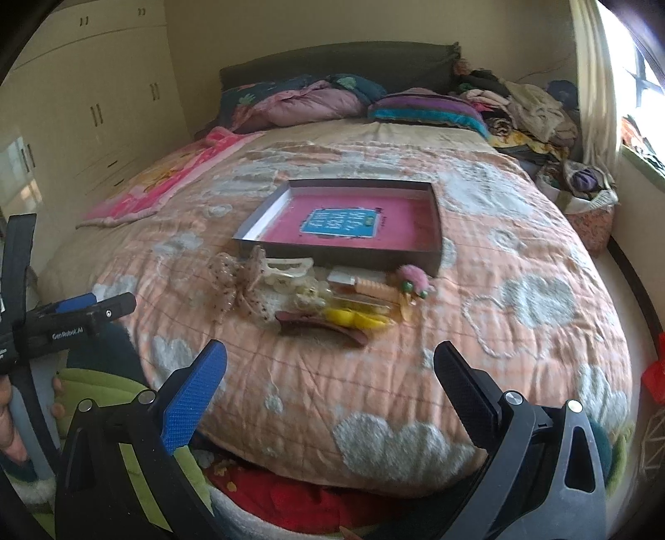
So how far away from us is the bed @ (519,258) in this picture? About 320 mm.
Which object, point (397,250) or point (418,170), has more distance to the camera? Point (418,170).
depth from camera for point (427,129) About 984 mm.
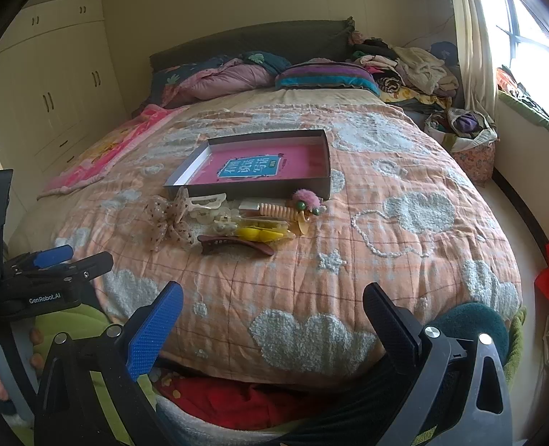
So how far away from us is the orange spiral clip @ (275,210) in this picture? About 310 mm.
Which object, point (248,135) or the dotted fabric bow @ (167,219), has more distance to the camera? Point (248,135).
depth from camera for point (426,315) About 198 mm.
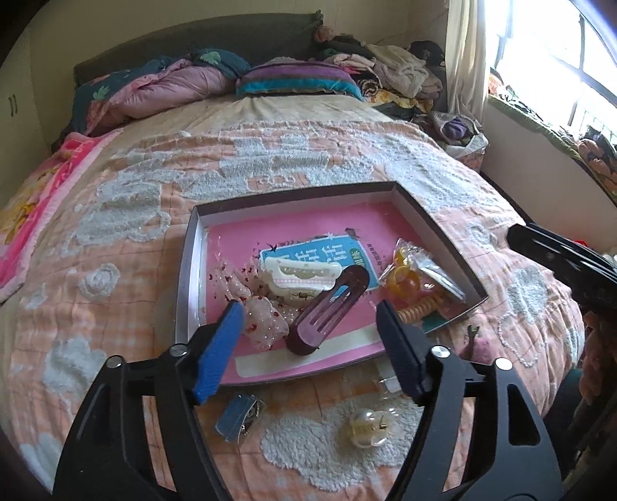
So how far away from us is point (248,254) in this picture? About 276 mm.
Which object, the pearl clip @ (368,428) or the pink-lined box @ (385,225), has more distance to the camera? The pink-lined box.
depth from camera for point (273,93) About 935 mm.
